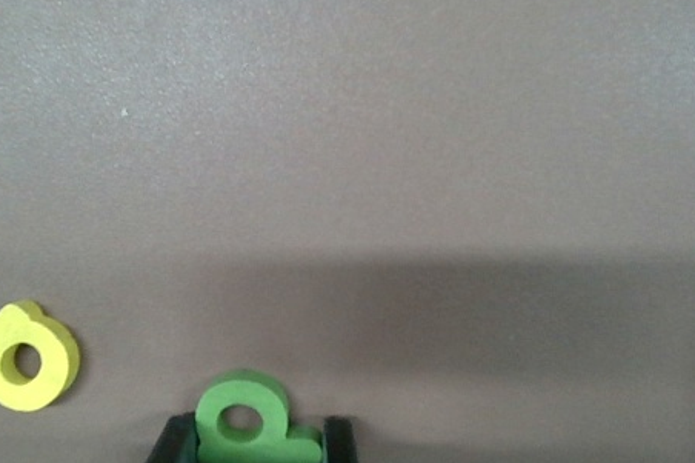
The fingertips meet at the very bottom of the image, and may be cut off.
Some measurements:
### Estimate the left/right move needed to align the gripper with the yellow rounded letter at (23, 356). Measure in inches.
Left: 2.5 inches.

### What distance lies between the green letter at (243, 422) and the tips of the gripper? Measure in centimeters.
About 1.3 centimeters.

